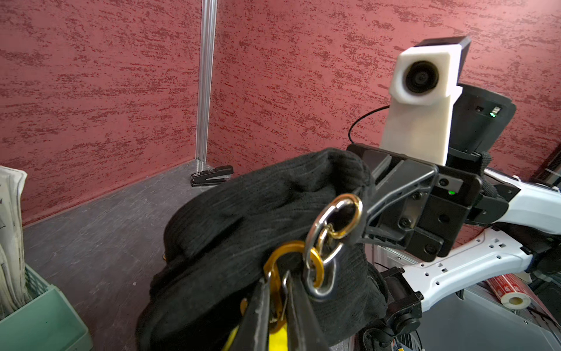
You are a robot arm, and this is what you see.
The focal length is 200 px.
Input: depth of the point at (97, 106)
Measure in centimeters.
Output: ~49.5 centimeters
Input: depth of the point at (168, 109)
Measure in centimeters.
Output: ~68.0 centimeters
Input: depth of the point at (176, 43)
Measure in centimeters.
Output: ~62.2 centimeters
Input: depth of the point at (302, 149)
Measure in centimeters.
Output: ~70.0 centimeters
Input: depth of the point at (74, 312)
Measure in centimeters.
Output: ~28.4 centimeters
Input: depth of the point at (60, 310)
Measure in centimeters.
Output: ~29.6 centimeters
